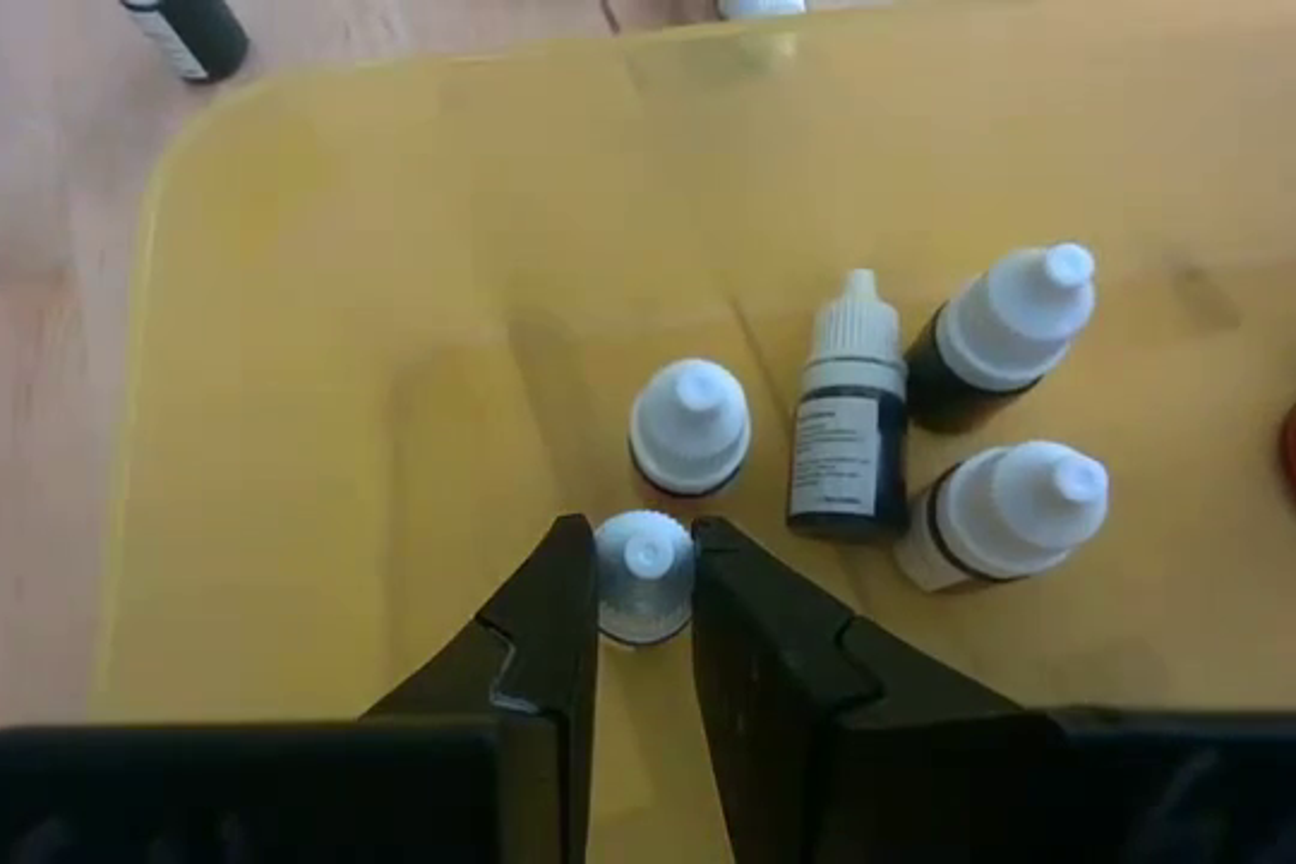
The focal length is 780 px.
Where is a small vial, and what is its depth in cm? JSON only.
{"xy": [646, 565], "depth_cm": 9.5}
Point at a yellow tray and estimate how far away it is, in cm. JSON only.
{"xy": [454, 236], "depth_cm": 16.4}
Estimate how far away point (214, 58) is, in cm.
17.9
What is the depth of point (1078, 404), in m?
0.142
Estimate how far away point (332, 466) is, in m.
0.151
